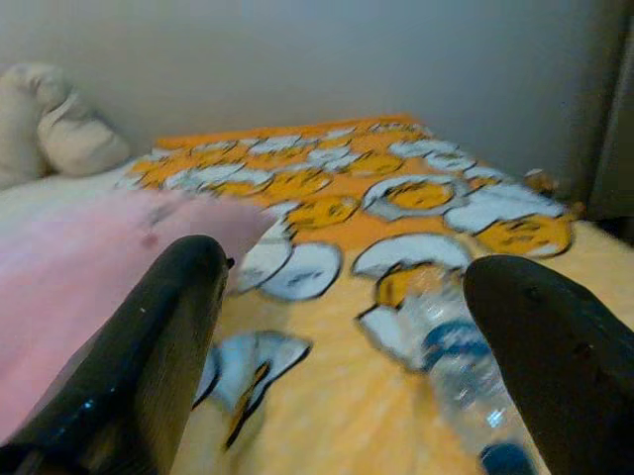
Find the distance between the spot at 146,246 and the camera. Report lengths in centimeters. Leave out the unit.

28.6

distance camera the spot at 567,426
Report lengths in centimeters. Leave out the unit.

7.0

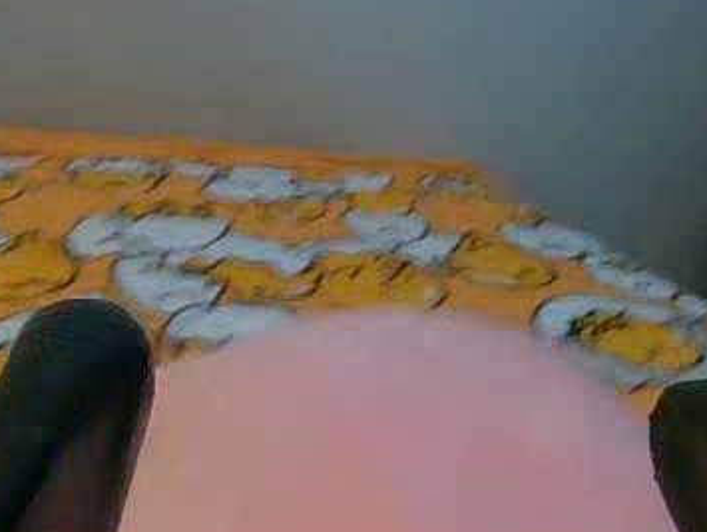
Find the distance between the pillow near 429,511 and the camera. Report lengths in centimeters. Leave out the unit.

22.3

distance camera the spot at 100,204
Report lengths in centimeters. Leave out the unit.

94.1

